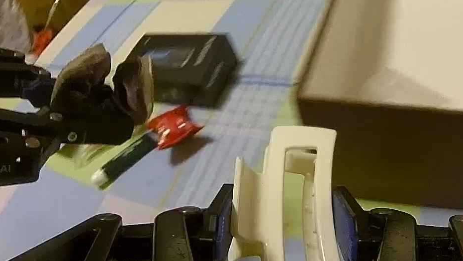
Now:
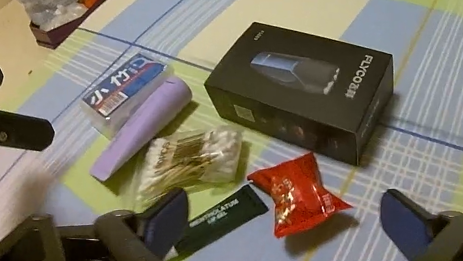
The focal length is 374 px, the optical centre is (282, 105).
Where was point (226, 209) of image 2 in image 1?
[134, 146]
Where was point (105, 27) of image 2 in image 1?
[53, 61]
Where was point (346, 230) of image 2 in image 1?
[205, 145]
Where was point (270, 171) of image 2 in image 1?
[157, 119]
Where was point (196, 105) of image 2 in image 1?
hidden
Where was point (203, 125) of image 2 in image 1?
hidden
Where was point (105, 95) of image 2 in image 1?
hidden
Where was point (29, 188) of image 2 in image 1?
hidden
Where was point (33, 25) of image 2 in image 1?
out of view
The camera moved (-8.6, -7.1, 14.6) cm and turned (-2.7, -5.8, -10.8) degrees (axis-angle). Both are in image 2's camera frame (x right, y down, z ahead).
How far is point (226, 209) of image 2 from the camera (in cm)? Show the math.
In image 1: (134, 146)
Lens distortion: too large to triangulate
Estimated depth ≈ 24.3 cm
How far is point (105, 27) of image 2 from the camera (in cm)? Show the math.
In image 1: (53, 61)
Lens distortion: too large to triangulate
Estimated depth ≈ 44.7 cm
